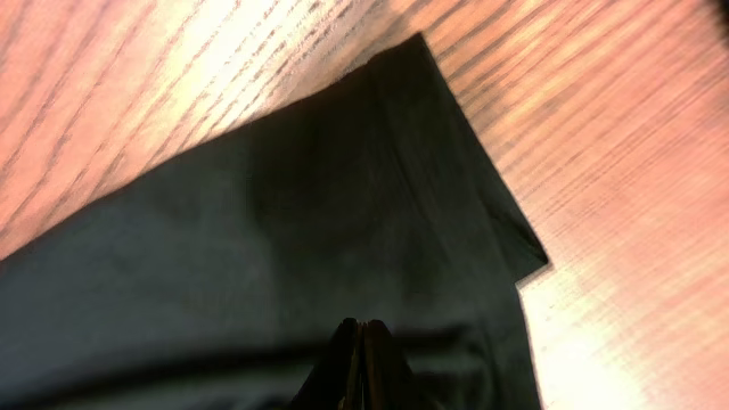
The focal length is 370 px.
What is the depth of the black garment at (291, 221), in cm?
15.7
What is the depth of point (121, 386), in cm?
17.4
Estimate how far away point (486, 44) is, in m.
0.136
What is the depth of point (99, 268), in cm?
15.7
